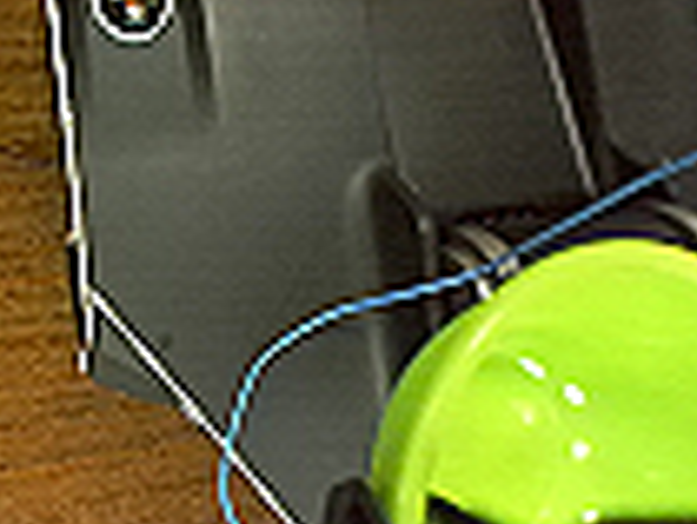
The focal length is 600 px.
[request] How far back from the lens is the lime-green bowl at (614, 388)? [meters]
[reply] 0.156 meters
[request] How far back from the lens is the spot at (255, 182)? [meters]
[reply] 0.418 meters
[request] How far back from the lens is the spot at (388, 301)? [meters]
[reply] 0.415 meters
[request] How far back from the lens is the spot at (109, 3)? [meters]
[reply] 0.397 meters
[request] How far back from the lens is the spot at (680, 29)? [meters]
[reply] 0.558 meters
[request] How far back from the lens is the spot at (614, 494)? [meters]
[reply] 0.157 meters
